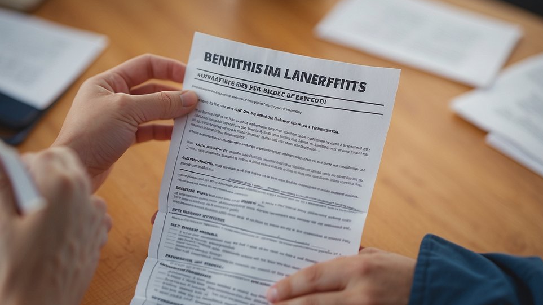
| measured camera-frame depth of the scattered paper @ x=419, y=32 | 38.6in |
